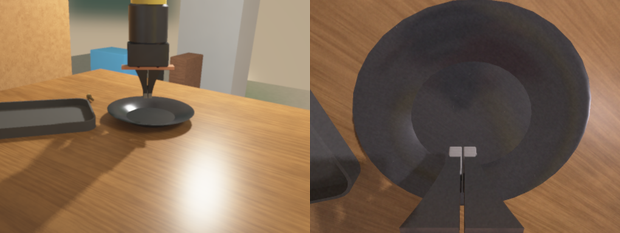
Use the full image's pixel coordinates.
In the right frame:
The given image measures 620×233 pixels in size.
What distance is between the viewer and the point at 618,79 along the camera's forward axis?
0.148m

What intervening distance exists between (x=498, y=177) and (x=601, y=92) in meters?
0.107

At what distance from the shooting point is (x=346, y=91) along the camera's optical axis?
0.146 m

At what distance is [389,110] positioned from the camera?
0.143 m

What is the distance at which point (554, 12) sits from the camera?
0.409 ft

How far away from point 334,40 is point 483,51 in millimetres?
96

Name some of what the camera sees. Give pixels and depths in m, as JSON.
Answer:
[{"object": "plate", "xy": [472, 96], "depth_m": 0.147}]

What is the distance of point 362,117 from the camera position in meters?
0.138

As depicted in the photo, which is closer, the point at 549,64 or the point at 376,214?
the point at 549,64

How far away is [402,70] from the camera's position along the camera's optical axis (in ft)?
0.421

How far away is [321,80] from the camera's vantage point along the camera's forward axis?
0.464 feet

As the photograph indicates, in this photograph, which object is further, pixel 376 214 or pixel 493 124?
pixel 376 214

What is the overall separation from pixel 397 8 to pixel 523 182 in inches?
6.43

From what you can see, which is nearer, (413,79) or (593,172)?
(413,79)

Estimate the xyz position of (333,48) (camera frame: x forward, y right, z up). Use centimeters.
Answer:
(13.1, -8.6, 4.4)

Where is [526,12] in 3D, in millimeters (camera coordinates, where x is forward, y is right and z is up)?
(108, 33, 56)

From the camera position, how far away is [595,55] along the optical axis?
13.9cm

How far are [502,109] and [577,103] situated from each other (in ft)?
0.168
